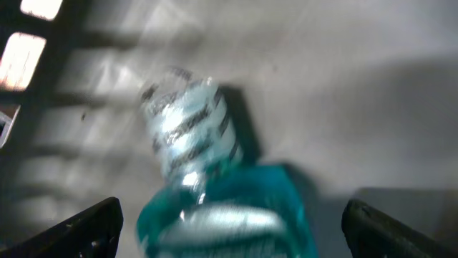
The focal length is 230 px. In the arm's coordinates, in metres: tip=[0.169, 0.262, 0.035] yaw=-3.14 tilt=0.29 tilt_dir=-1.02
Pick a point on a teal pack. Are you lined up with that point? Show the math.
Teal pack: pixel (275, 214)
Where the gripper would land: (228, 211)
Gap right in the picture: about 0.018 m
Gap up in the picture: about 0.008 m
Picture right, in the arm's axes = (cos(yaw), sin(yaw)) = (cos(-3.14), sin(-3.14)) = (-1.000, -0.002)
Picture up, in the arm's axes = (-sin(yaw), cos(yaw)) = (0.002, -1.000)
Move = gap right * picture right + gap up * picture up = 0.018 * (-1.000, -0.002) + 0.008 * (0.002, -1.000) = (-0.018, -0.008) m
Goal = tip + move = (0.169, 0.262) + (-0.018, -0.008) = (0.151, 0.254) m
Distance to move = sqrt((-0.018)^2 + (-0.008)^2) = 0.01970 m
Lined up (within 0.02 m)? 0.01970 < 0.02, so yes
